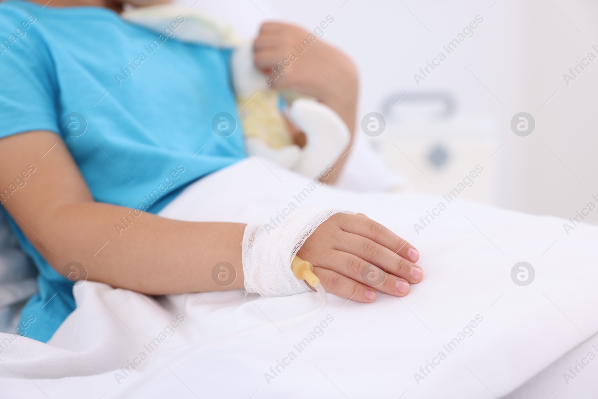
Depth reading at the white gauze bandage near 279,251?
0.420 m
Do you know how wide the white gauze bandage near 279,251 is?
0.060 m
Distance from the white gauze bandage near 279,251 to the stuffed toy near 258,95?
0.339 m
